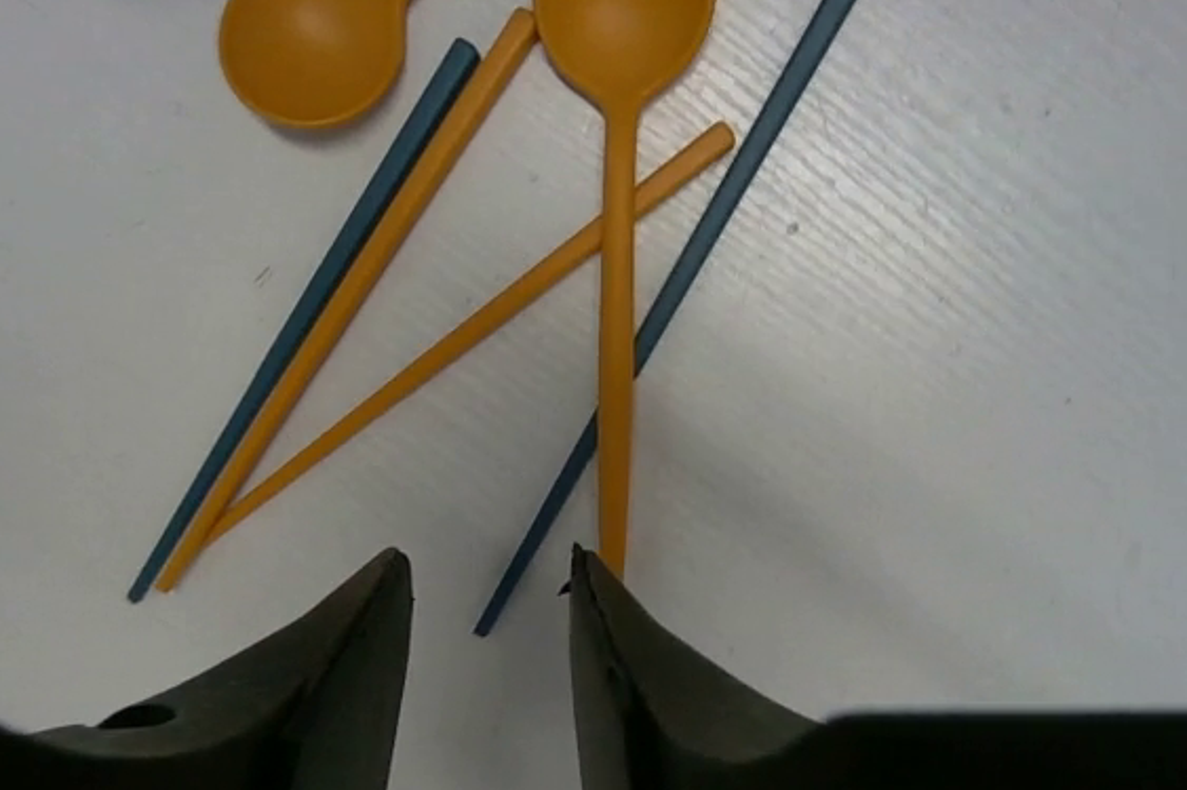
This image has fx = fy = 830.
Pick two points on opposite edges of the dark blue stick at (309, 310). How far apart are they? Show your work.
True span ≈ 18.7 cm
Endpoints: (133, 602), (470, 45)
Span in pixels = √((470 − 133)² + (602 − 45)²) = 651 px
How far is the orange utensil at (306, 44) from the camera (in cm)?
19.7
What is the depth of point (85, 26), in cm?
21.7
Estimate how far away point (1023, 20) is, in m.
0.180
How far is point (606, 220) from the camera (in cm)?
19.9
